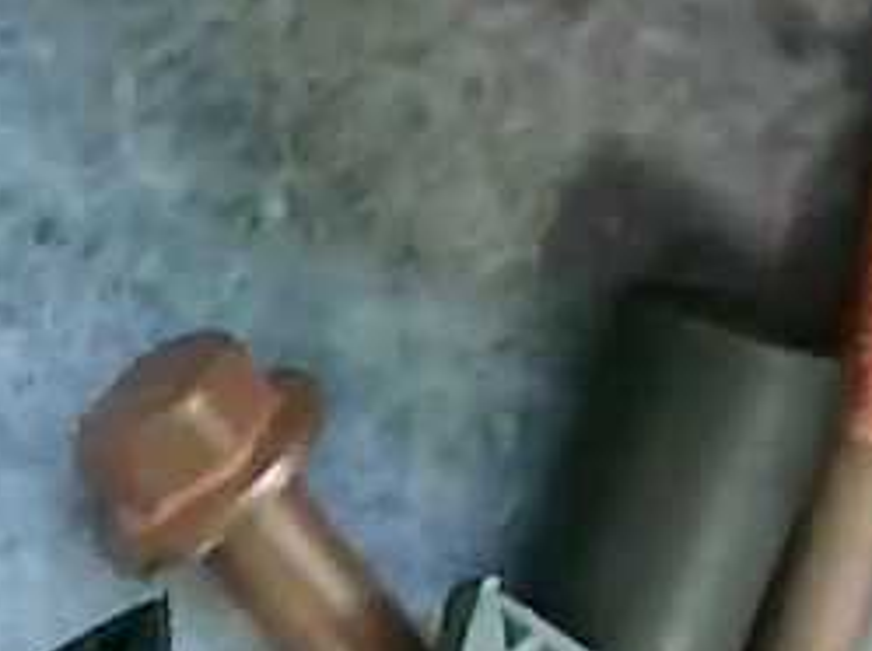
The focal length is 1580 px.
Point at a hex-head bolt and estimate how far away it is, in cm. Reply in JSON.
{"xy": [194, 446], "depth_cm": 11.3}
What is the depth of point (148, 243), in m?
0.12
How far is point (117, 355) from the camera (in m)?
0.12
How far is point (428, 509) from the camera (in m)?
0.13
